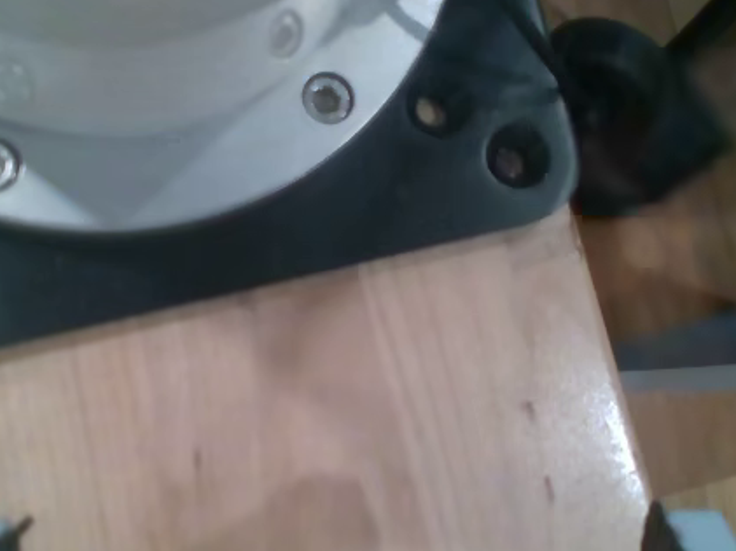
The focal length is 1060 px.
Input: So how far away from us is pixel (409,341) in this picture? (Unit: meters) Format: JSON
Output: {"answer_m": 0.193}
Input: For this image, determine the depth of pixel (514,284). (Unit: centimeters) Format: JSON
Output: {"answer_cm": 19.9}
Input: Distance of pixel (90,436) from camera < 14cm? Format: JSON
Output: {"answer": false}
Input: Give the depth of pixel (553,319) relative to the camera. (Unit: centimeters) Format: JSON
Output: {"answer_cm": 20.0}
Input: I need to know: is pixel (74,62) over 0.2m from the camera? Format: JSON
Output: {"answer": false}
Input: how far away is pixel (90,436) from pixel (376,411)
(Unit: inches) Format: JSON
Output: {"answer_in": 1.9}
